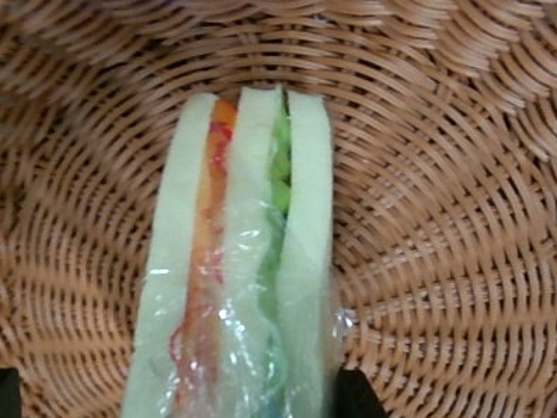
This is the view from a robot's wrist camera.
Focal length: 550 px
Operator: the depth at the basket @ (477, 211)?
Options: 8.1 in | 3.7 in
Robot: 8.1 in
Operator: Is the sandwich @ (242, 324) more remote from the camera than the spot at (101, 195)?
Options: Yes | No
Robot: No
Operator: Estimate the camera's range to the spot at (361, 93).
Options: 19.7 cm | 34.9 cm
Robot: 19.7 cm
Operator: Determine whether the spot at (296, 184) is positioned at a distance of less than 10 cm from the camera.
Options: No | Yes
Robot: No
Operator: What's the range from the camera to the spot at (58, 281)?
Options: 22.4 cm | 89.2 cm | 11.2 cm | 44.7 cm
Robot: 22.4 cm
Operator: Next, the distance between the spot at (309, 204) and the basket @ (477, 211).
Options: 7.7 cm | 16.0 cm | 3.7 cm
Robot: 7.7 cm
